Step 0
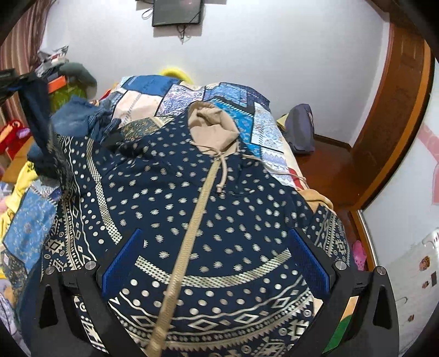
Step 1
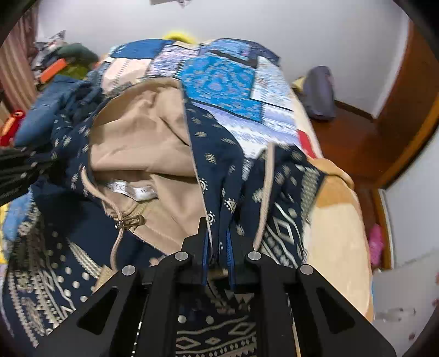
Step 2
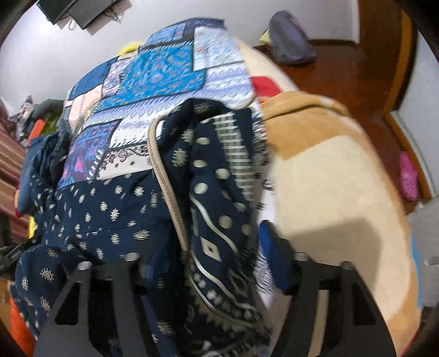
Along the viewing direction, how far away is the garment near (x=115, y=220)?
The depth is 0.148m.

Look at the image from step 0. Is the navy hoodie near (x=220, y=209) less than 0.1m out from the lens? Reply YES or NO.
NO

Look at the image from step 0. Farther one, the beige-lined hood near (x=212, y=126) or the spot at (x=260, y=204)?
The beige-lined hood near (x=212, y=126) is further.

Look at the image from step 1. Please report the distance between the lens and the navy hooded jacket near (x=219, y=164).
0.121m from the camera.

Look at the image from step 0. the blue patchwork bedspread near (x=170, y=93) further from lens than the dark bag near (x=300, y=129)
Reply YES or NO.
NO

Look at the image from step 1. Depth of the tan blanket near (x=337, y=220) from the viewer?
Its depth is about 0.183m.

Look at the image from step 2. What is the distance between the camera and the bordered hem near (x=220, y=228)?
I'd estimate 0.095m.

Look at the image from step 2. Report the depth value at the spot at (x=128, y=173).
About 0.186m from the camera.

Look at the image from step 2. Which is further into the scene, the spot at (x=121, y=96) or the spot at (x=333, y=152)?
The spot at (x=121, y=96).

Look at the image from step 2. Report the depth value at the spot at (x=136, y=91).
The spot at (x=136, y=91) sits about 0.291m away.

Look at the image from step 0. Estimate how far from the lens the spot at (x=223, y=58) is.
1.099m, roughly.

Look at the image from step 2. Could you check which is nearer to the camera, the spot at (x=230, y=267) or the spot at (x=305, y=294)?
The spot at (x=305, y=294), it seems.

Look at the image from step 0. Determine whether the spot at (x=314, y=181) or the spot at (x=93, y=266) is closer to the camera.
The spot at (x=93, y=266), by the look of it.

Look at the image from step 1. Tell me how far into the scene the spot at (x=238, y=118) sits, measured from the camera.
About 0.309m from the camera.

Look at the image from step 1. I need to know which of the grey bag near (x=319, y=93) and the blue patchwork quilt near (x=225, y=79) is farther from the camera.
The grey bag is further away.

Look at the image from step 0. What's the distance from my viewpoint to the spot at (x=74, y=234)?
That's 0.186m.

